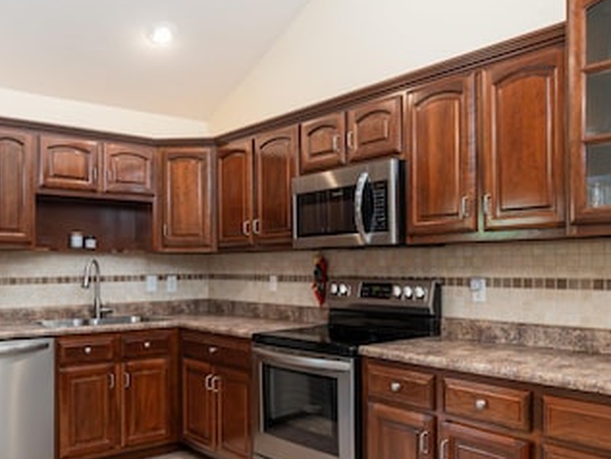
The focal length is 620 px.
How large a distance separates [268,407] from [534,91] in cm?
204

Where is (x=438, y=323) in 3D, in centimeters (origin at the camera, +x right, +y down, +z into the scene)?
(70, 50, 325)

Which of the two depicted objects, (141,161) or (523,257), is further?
(141,161)

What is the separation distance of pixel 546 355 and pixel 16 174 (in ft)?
10.6

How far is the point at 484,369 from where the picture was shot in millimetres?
2346

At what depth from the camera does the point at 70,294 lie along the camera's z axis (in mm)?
4358

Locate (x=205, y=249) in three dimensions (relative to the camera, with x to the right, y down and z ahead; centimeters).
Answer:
(-74, 16, 445)

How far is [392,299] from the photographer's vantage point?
11.3 feet

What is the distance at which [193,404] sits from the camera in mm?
3975

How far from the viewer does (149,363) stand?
399cm

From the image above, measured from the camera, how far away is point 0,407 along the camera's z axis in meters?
3.39

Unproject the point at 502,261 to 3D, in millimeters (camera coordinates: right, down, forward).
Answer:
(959, 164, 3066)

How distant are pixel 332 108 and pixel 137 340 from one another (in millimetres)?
1918

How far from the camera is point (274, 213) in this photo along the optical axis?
3.94 m

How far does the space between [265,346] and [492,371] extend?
1380mm

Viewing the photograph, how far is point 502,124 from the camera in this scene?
8.91 feet

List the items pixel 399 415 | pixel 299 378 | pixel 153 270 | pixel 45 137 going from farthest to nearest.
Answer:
pixel 153 270, pixel 45 137, pixel 299 378, pixel 399 415

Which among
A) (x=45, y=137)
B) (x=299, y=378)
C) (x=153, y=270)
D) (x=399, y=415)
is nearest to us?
(x=399, y=415)

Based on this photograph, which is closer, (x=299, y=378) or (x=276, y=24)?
(x=299, y=378)

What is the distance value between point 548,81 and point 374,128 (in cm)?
93

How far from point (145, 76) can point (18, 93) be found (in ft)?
2.87

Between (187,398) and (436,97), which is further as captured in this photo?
(187,398)

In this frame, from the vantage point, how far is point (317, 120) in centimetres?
362
